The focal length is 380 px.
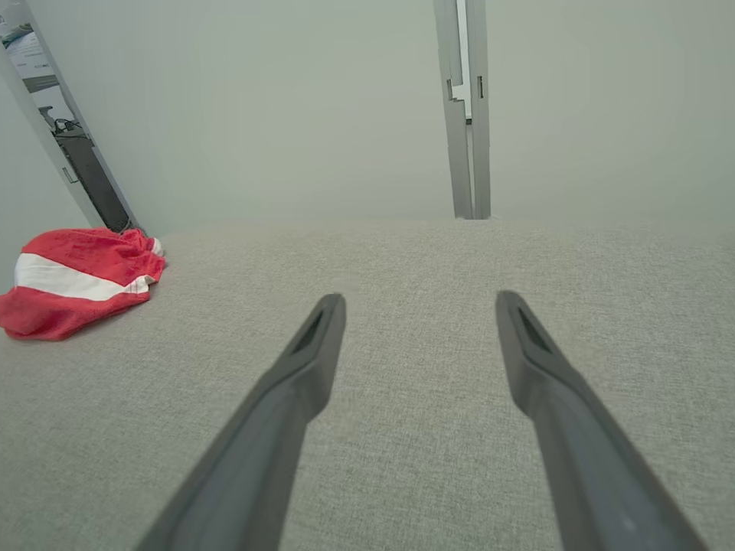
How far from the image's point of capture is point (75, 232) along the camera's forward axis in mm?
448

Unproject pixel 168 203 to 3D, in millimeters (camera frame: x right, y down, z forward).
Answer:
(-547, -199, 1096)

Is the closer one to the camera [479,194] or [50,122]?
[479,194]

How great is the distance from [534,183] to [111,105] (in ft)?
3.379

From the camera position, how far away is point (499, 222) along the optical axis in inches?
17.51

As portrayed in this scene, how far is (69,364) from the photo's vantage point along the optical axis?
1.194 ft

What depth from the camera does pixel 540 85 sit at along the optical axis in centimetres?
60.0

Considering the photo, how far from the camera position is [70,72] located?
38.28 inches

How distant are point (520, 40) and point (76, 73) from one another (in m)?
1.047

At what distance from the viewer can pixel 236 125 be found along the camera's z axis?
2.863 feet

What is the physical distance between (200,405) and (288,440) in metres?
0.242

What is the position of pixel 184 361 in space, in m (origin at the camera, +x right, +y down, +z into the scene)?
(-0.150, 0.071, 0.326)

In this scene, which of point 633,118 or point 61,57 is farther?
point 61,57

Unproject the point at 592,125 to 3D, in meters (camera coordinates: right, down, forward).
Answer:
(0.380, -0.254, 0.598)

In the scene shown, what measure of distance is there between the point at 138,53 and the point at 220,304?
0.799 metres

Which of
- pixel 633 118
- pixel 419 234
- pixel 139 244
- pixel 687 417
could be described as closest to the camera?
pixel 687 417

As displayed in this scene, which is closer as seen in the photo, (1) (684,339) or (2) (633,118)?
(1) (684,339)

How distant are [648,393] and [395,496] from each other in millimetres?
155

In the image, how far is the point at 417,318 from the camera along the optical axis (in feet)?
0.984

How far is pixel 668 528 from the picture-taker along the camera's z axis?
47mm

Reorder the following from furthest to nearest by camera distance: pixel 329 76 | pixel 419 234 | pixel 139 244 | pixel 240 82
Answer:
pixel 240 82 > pixel 329 76 > pixel 139 244 > pixel 419 234

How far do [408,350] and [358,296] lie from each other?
8.9 cm

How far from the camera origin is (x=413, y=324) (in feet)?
0.967
